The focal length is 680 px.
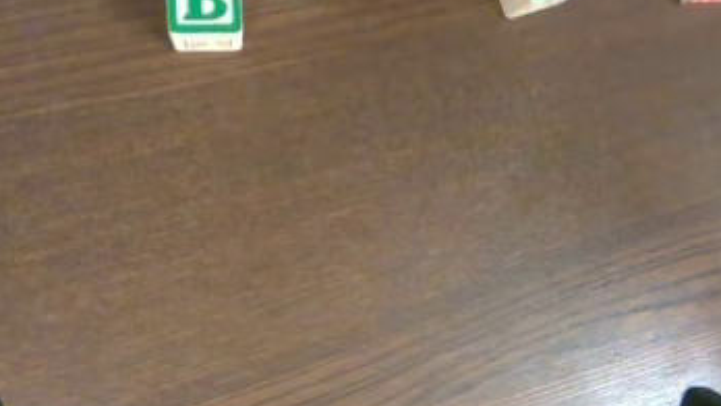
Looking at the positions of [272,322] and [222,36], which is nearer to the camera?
[222,36]

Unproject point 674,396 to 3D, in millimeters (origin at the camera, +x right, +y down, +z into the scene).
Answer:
(157, 97, 339)

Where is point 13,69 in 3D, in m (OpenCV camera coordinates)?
(-0.150, -0.058, 0.286)

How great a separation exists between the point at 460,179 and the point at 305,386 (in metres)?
0.120

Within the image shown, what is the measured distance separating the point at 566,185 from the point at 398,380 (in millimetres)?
124

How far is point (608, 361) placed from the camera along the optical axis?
333 mm

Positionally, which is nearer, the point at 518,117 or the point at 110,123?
the point at 110,123

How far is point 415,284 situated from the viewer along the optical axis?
0.316 m

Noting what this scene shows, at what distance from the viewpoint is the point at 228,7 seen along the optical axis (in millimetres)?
272

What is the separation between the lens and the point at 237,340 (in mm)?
301

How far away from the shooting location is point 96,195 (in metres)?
0.291

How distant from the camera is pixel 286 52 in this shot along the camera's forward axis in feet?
1.006

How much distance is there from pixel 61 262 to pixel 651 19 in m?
0.305

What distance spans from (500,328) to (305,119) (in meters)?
0.135

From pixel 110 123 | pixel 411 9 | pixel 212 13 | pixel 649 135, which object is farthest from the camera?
pixel 649 135

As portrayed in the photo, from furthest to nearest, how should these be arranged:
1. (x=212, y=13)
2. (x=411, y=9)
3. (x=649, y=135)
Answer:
(x=649, y=135) > (x=411, y=9) > (x=212, y=13)

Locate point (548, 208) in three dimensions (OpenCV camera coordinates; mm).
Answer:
(91, 2, 328)

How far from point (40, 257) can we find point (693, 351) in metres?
0.314

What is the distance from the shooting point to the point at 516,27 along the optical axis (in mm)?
327

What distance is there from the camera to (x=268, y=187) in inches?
11.98

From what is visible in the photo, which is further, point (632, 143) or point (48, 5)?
point (632, 143)

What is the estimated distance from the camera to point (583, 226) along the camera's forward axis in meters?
0.331

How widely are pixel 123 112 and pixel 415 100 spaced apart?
0.435 ft
